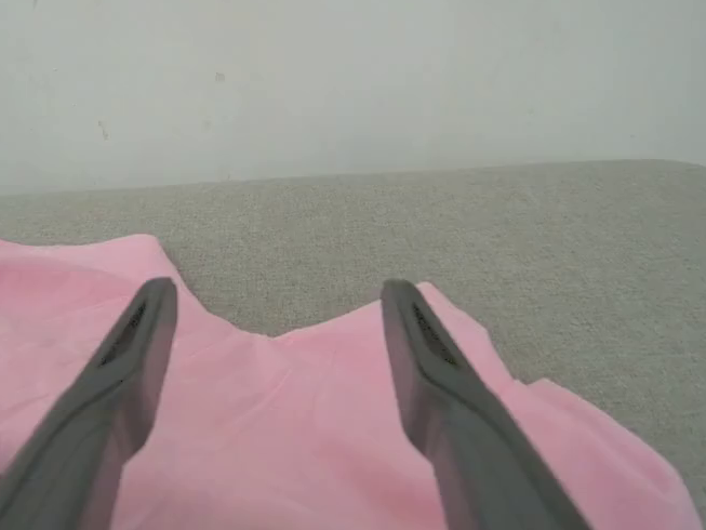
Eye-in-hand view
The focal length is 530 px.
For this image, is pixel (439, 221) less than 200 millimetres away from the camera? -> No.
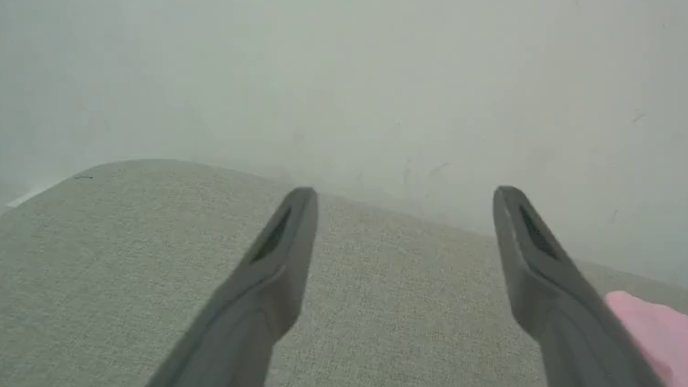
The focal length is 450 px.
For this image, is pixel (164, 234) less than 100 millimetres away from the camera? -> No.
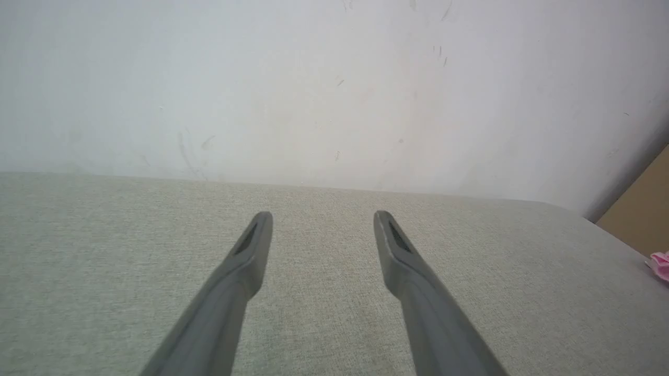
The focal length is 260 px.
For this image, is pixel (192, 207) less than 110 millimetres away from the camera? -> No.
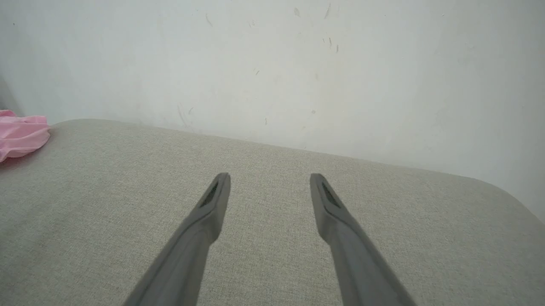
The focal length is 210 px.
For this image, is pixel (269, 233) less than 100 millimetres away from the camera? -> No.
